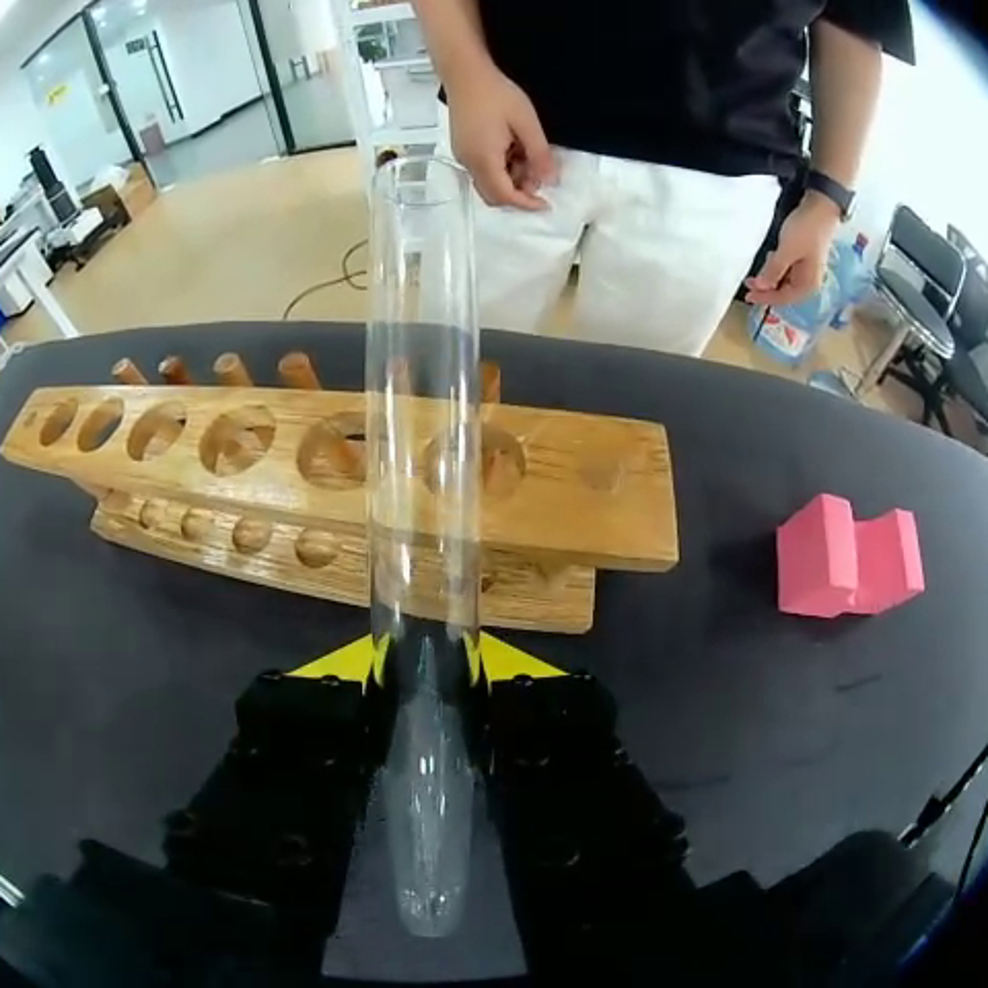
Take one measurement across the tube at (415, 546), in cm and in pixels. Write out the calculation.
Actual size ≈ 2.2 cm
Opposite edges: (369, 546), (478, 546)
Size in pixels = 478 - 369 = 109 px
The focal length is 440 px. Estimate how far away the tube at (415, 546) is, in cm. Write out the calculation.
Depth = focal length × actual size / size in pixels = 440 × 2.2 / 109 = 8.9 cm
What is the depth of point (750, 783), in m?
0.110
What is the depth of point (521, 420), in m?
0.095
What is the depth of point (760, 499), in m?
0.171
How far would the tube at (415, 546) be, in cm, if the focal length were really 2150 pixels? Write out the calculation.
Depth = focal length × actual size / size in pixels = 2150 × 2.2 / 109 = 43.4 cm
